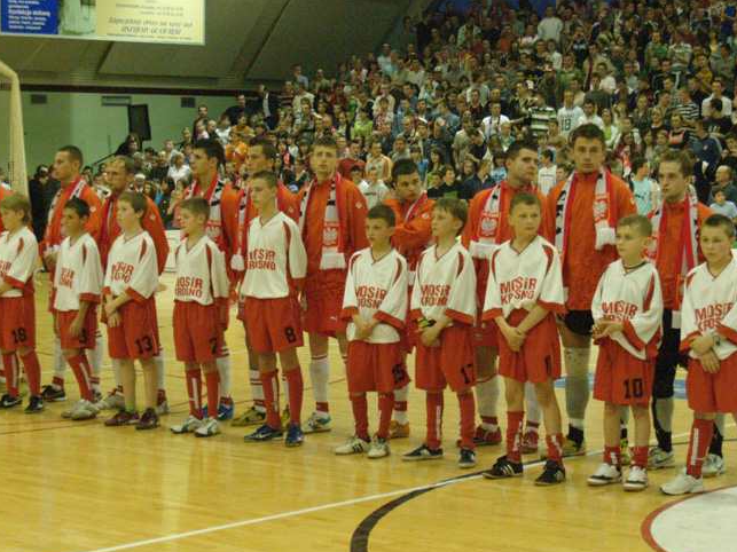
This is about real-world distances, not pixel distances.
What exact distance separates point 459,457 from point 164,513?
2.12 m

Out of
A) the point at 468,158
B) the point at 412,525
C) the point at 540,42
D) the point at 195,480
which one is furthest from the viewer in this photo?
the point at 540,42

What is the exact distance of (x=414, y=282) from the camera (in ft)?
23.9

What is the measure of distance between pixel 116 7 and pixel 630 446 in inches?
517

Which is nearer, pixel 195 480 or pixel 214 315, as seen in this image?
pixel 195 480

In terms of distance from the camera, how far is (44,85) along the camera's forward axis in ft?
86.3

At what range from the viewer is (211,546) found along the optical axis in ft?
17.3

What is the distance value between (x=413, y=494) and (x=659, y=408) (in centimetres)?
169

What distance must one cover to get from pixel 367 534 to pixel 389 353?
6.24 ft

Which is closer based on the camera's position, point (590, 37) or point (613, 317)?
point (613, 317)

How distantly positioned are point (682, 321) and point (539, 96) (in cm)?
1322

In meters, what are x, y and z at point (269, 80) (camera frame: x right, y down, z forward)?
(-2.56, -5.07, 28.95)

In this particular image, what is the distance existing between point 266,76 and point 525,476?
23.3 metres

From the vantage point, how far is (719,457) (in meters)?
6.61

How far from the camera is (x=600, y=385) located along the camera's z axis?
634 centimetres

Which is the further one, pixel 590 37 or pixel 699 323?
pixel 590 37

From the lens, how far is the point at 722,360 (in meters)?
5.98

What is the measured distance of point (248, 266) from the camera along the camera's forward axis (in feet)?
25.5

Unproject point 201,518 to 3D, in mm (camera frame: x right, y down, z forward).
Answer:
(-870, 1261, 5810)

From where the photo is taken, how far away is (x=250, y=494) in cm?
632

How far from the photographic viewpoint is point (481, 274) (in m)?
7.54

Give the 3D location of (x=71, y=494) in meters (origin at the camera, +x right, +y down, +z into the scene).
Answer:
(-1.68, 1.24, 6.34)

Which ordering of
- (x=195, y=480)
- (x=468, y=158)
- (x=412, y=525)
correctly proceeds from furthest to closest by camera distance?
1. (x=468, y=158)
2. (x=195, y=480)
3. (x=412, y=525)
